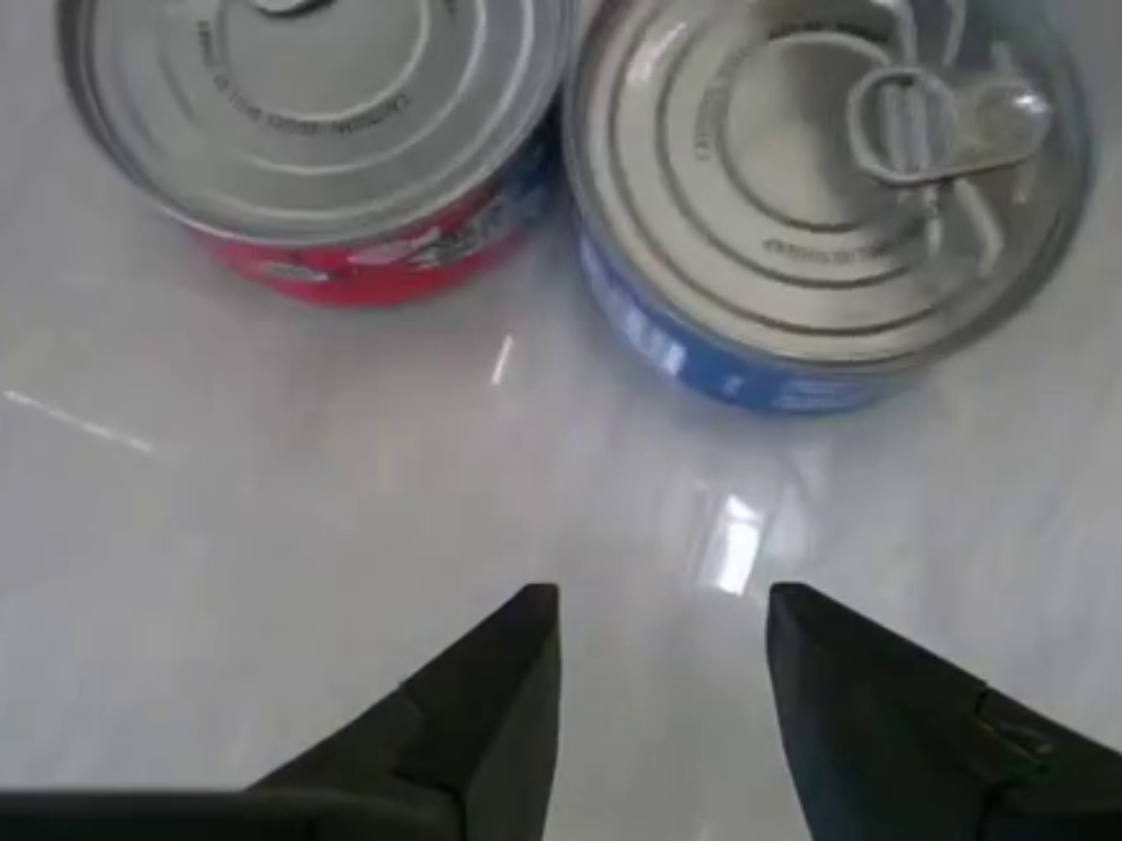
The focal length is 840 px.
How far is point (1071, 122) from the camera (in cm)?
12.7
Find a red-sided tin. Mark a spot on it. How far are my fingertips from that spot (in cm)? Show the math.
Where the fingertips would meet: at (668, 617), depth ≈ 11.0 cm
Red-sided tin: at (317, 117), depth ≈ 13.7 cm
Ahead = object depth − fingertip depth = 13.7 − 11.0 = 2.7 cm
Right of the fingertips ≈ -5.5 cm
Down from the fingertips ≈ -7.8 cm
Straight-line distance = √(ahead² + right² + down²) = √(2.7² + (-5.5)² + (-7.8)²) = 9.9 cm
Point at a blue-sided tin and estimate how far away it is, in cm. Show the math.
Pixel: (829, 191)
Edge pixels: (577, 207), (1084, 207)
Span in the image = 1084 − 577 = 507 px
Actual span ≈ 7.6 cm
Depth = focal length × actual span / span in the image = 840 × 7.6 / 507 = 12.6 cm
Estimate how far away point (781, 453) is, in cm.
16.3
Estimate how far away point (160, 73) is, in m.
0.137
